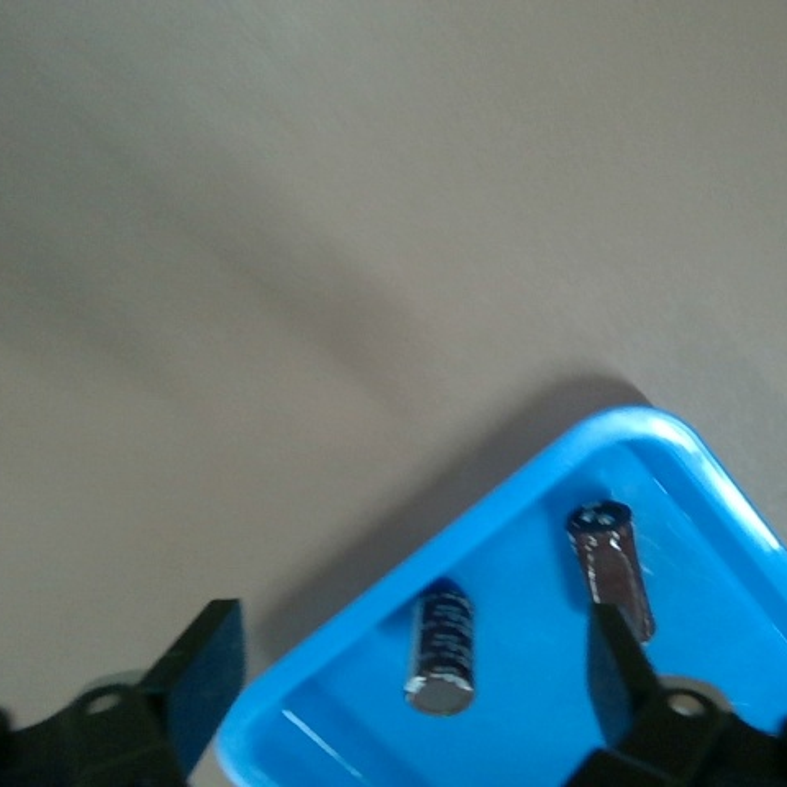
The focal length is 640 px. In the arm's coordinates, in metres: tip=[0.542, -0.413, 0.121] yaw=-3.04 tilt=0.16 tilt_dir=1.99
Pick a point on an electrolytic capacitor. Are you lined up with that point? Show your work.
Electrolytic capacitor: at (440, 687)
Where the gripper would land: (417, 470)
Gap right in the image ≈ 0.007 m
Gap up in the image ≈ -0.075 m
Image right, in the arm's axes = (cos(yaw), sin(yaw)) = (cos(-3.04), sin(-3.04)) = (-0.995, -0.101)
Image up, in the arm's axes = (-sin(yaw), cos(yaw)) = (0.101, -0.995)
Move = gap right * image right + gap up * image up = 0.007 * (-0.995, -0.101) + (-0.075) * (0.101, -0.995) = (-0.015, 0.074) m
Goal = tip + move = (0.542, -0.413) + (-0.015, 0.074) = (0.527, -0.339) m
Distance to move = sqrt((-0.015)^2 + 0.074^2) = 0.076 m
Lined up (within 0.02 m)? 0.076 >= 0.02, so no
